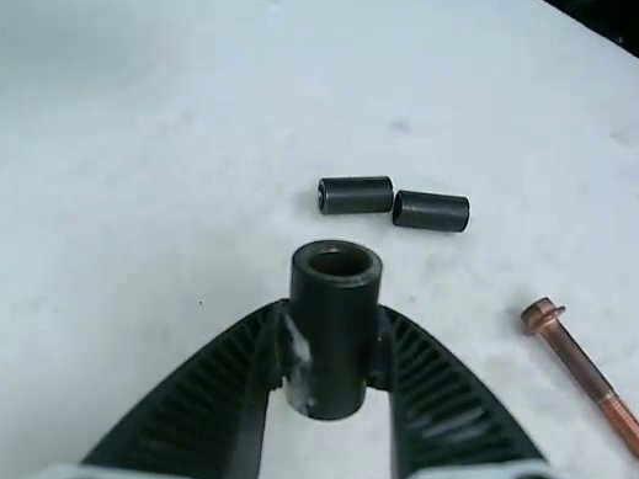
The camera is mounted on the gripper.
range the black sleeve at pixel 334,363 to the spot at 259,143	201 millimetres
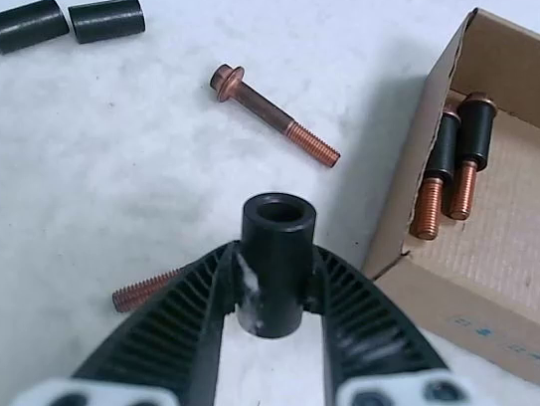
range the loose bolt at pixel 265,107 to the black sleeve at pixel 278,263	123 millimetres
